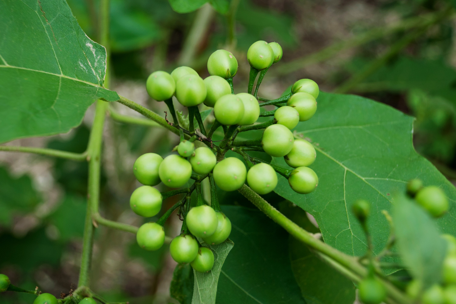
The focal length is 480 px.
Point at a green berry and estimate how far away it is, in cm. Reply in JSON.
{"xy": [146, 201], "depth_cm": 19.5}
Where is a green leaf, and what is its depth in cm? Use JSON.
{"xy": [418, 240], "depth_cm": 14.2}
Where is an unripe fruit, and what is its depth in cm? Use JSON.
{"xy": [229, 174], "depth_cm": 18.6}
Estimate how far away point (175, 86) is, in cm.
20.2
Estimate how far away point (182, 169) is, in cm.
18.6
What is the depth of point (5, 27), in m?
0.21
